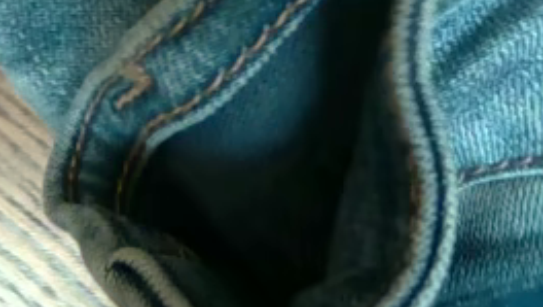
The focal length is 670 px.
(1) Please report the distance between the lens and the point at 525,85. Use a full sentence.
Solution: The point at 525,85 sits 11.2 centimetres from the camera.
(2) In this photo, does the point at 21,126 lie less than 7 centimetres from the point the shot was taken from?
Solution: No
(3) Distance, the point at 13,36 to the point at 525,85? Use a full sentence.
Solution: The direct distance between the point at 13,36 and the point at 525,85 works out to 8.5 centimetres.
(4) Camera-to-point at 525,174 range? Use a full sentence.
Solution: The camera sees the point at 525,174 at a depth of 11.4 centimetres.
(5) Say the depth of the point at 515,139. Use a full sentence.
Solution: The point at 515,139 has a depth from the camera of 11.2 centimetres.
(6) Is the point at 227,194 at less than 8 centimetres from the camera?
Solution: No
(7) Depth of the point at 13,36 from the viewer? Use a full sentence.
Solution: The range from the camera to the point at 13,36 is 10.7 centimetres.
